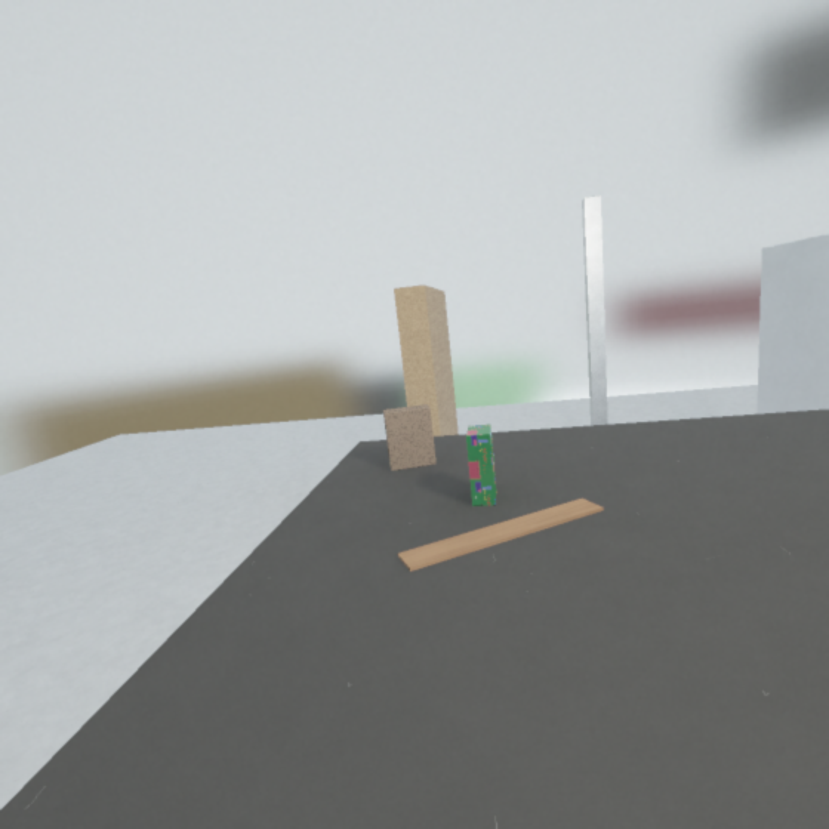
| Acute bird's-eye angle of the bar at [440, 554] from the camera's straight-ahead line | 69 degrees |
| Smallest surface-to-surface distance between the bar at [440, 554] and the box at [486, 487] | 0.048 meters |
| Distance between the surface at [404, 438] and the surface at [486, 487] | 0.197 meters |
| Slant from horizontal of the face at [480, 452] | 90 degrees |
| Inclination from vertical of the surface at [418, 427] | 0 degrees |
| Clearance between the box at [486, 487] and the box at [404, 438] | 0.136 meters |
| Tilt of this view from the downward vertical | 78 degrees |
